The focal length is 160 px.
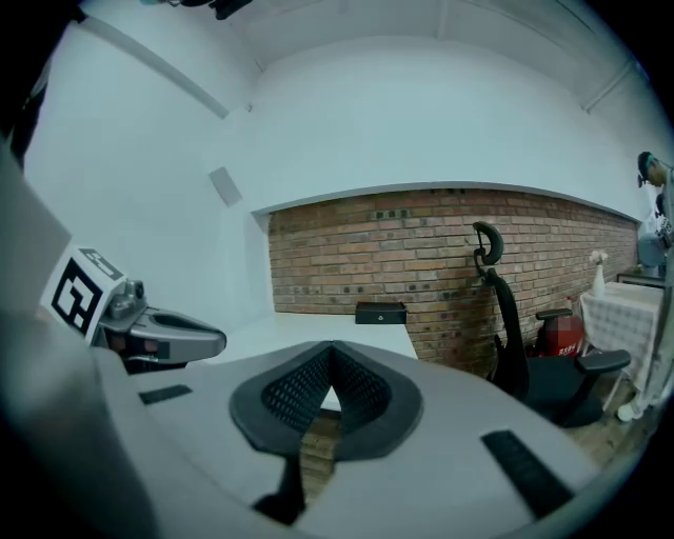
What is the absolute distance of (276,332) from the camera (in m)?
0.710

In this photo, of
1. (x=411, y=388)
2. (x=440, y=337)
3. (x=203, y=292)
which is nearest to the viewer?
(x=411, y=388)

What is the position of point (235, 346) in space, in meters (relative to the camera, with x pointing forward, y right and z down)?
(0.555, -0.421, 0.335)

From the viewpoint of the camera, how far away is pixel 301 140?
78.7cm

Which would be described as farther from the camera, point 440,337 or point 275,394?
point 440,337

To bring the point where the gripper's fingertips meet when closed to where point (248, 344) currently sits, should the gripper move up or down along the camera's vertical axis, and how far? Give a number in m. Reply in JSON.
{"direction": "down", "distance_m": 0.278}

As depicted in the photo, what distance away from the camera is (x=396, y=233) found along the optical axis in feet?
2.715

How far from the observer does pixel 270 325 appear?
788 millimetres

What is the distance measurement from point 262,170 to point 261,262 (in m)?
0.587

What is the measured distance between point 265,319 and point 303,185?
2.612 feet

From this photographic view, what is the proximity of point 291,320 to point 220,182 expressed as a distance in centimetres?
90.3

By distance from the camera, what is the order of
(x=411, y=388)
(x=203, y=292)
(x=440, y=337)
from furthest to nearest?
(x=440, y=337), (x=203, y=292), (x=411, y=388)

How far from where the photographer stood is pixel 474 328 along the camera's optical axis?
28.37 inches

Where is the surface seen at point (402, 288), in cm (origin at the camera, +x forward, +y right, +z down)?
(82.6, 35.8, 12.4)

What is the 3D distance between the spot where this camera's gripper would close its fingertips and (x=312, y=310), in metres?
0.888

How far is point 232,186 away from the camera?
2.508 feet

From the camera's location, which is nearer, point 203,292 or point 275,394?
point 275,394

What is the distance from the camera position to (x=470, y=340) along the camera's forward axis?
0.726 metres

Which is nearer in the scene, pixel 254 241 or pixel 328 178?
pixel 328 178

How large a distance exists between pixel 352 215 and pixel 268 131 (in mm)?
840

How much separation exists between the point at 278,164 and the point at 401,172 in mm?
694

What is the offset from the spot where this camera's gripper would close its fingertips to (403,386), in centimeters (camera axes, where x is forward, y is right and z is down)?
(-5.4, 3.4, -0.4)

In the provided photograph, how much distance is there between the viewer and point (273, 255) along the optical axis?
3.338 feet

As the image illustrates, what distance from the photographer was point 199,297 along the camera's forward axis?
662 millimetres

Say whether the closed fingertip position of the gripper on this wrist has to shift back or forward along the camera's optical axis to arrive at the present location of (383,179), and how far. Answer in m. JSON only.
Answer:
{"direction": "forward", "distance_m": 0.590}

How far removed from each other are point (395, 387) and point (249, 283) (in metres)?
0.954

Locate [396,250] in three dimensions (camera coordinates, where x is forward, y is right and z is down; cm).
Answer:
(83.0, 32.2, -8.8)
